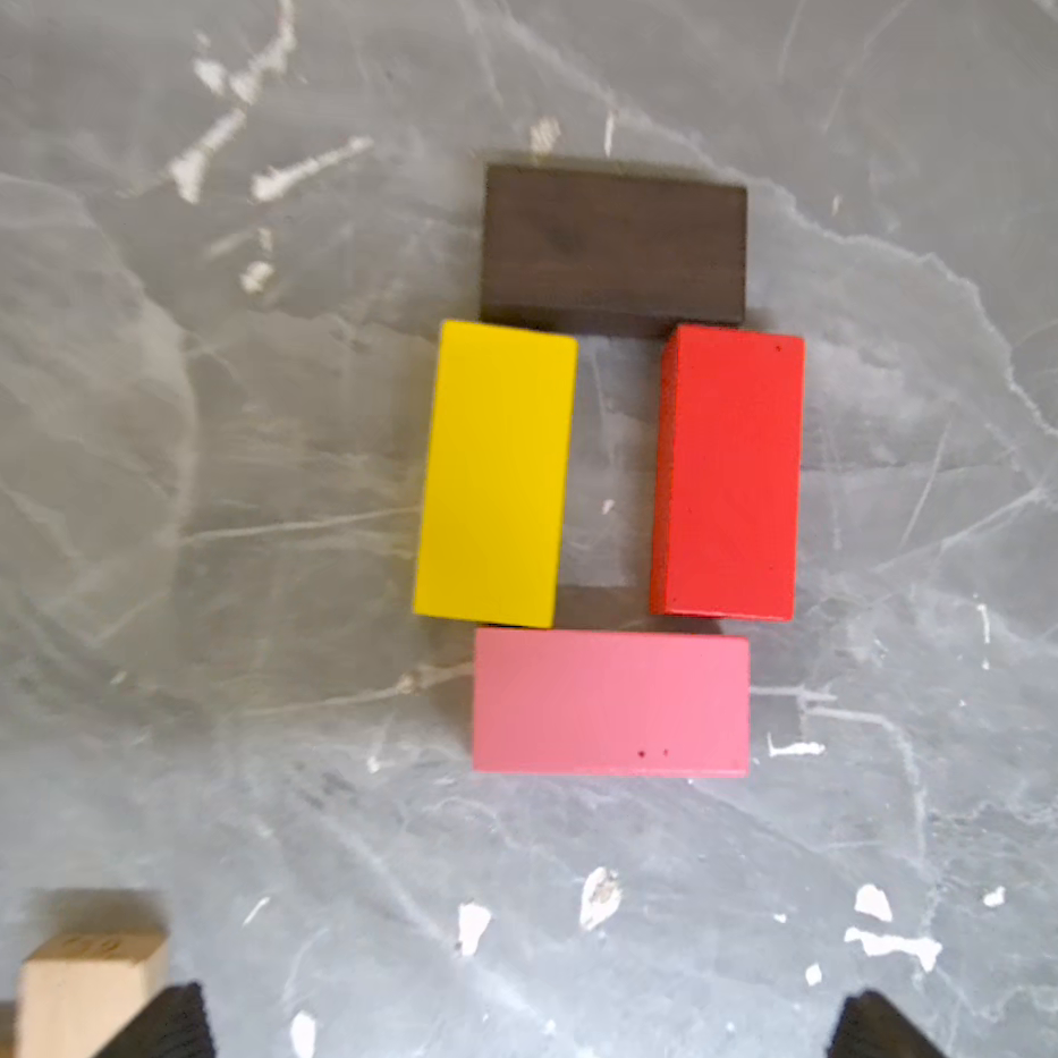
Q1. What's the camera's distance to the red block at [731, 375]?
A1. 170 millimeters

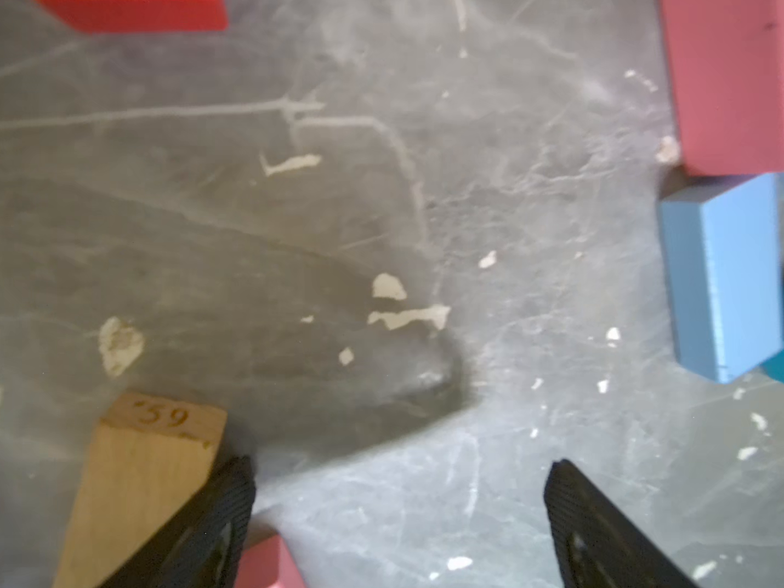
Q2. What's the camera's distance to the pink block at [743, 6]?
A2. 90 millimeters

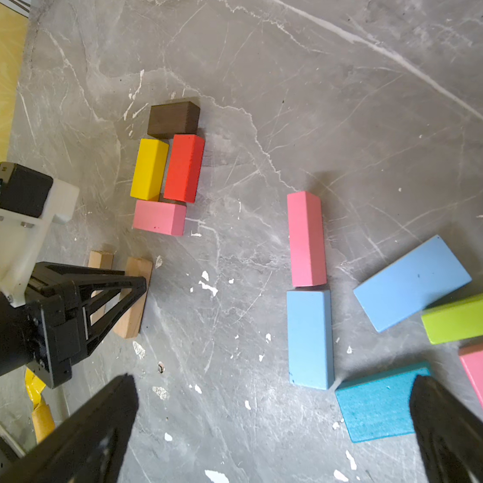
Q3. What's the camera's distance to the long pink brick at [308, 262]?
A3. 194 millimeters

